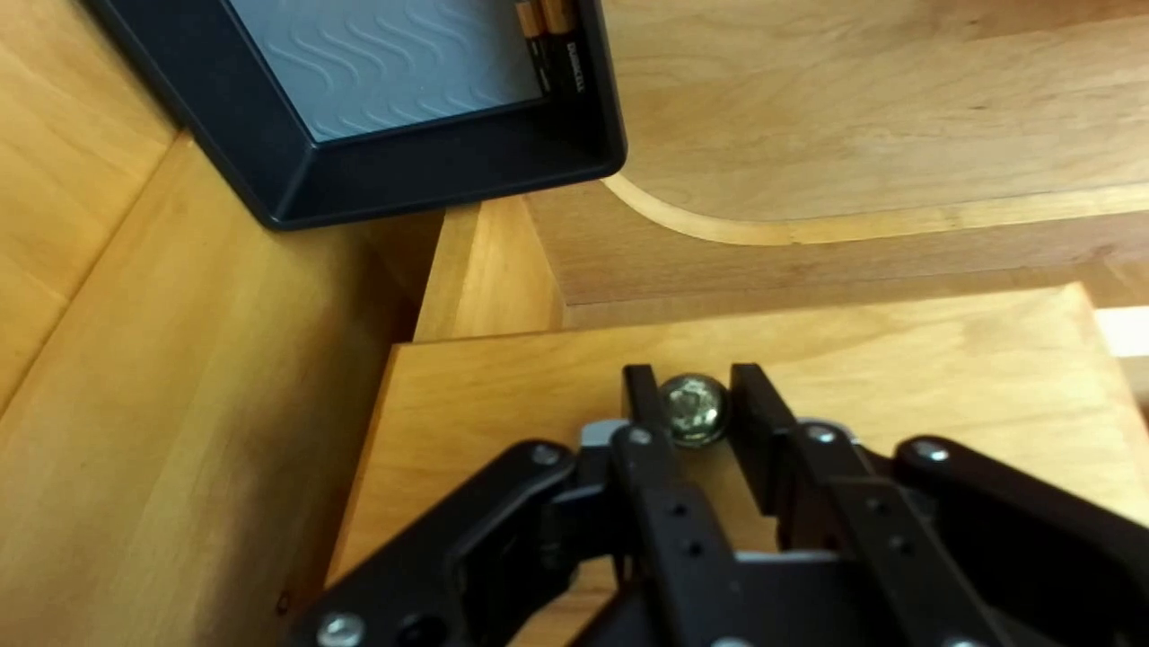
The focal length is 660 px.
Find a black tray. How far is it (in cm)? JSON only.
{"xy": [441, 171], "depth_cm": 29.4}
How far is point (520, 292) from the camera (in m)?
0.339
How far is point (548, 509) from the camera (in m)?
0.114
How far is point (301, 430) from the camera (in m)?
0.319
